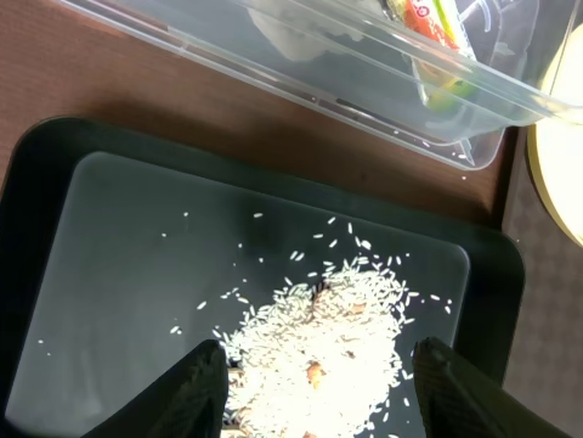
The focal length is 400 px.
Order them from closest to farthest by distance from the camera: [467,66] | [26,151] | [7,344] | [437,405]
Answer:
[437,405] < [467,66] < [26,151] < [7,344]

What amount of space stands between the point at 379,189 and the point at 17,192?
0.635ft

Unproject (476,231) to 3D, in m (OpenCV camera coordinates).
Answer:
(0.109, 0.007, 0.225)

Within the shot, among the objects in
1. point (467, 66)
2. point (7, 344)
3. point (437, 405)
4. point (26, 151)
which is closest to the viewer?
point (437, 405)

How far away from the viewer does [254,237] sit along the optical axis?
0.236 m

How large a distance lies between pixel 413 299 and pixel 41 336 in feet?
0.707

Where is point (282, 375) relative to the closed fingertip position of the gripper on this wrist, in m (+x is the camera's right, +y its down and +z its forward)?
(-0.010, 0.058, 0.138)

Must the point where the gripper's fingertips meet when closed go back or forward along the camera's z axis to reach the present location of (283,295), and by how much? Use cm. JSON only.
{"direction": "forward", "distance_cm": 14.2}

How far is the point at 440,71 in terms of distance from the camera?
0.157 m

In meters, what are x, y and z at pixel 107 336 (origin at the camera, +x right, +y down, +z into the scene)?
(-0.102, 0.065, 0.224)

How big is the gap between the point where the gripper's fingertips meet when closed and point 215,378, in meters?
0.023

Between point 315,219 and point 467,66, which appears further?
point 315,219

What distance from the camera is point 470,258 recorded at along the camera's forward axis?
0.826 feet

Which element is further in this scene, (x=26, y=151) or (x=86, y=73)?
(x=86, y=73)

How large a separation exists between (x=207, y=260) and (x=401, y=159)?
13.6 cm

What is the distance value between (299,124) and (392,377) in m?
0.169

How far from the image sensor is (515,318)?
21.7 centimetres

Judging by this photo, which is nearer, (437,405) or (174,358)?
(437,405)

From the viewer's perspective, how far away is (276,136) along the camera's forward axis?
24.1cm

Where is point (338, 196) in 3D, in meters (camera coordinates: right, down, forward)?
(0.027, -0.013, 0.227)

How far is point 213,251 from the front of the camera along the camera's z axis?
233 mm

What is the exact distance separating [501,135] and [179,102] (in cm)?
20.6

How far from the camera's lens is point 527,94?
6.08 inches

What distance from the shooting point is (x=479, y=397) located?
0.062 metres

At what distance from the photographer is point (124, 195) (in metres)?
0.227

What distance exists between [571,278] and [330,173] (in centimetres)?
18.8

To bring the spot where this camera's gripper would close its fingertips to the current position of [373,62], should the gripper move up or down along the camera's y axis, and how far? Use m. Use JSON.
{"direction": "up", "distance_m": 0.106}
